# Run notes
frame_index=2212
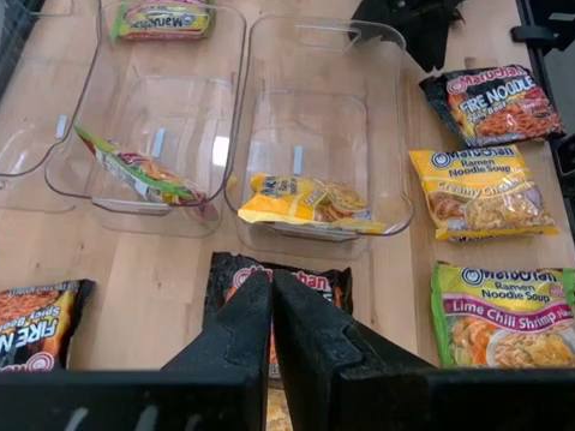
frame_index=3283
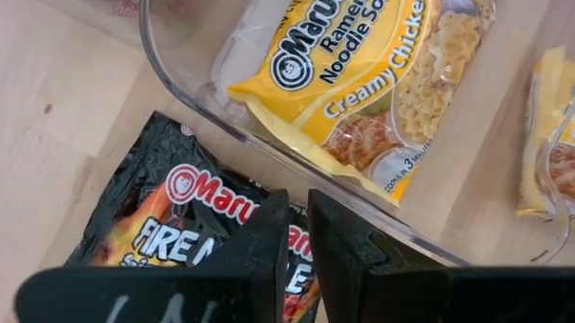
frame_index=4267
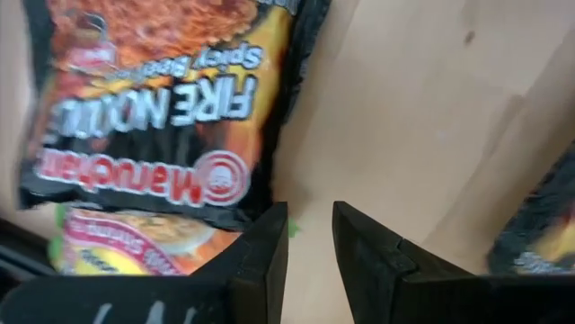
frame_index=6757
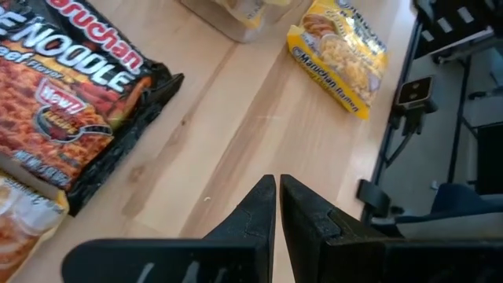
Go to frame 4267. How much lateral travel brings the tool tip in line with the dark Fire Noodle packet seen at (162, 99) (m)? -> 0.065m to the left.
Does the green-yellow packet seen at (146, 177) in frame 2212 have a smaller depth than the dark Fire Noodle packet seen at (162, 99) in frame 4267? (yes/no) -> No.
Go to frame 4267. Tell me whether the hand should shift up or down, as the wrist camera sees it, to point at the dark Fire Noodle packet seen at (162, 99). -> Up.
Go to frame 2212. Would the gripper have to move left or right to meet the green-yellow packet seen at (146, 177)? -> Left.
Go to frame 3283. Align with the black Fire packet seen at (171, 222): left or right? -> Left.
